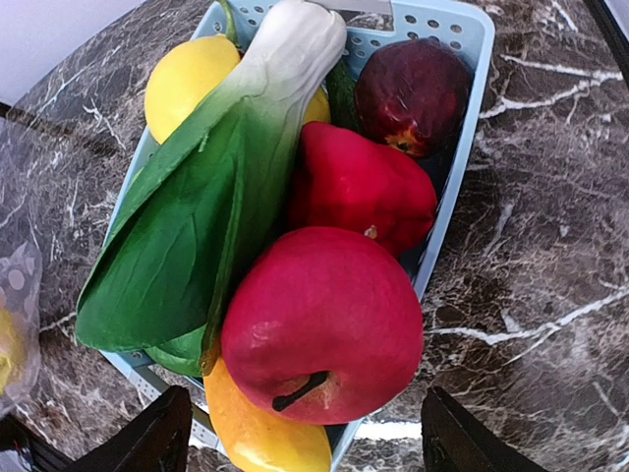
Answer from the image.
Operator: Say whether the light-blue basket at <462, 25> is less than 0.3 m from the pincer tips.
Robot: Yes
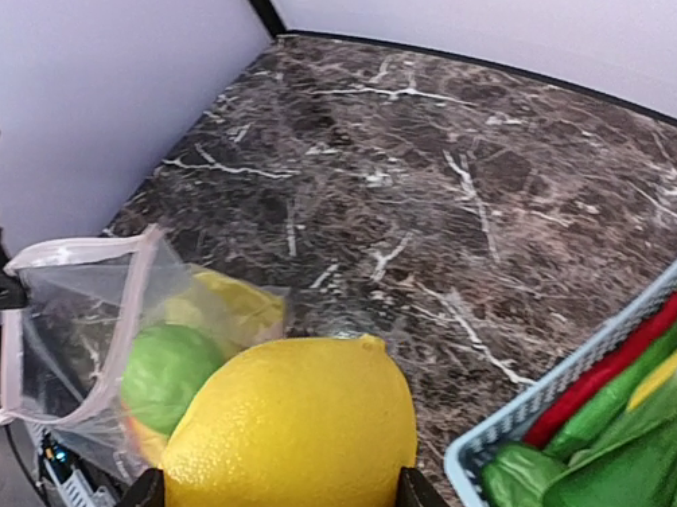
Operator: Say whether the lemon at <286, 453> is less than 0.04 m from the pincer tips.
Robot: Yes
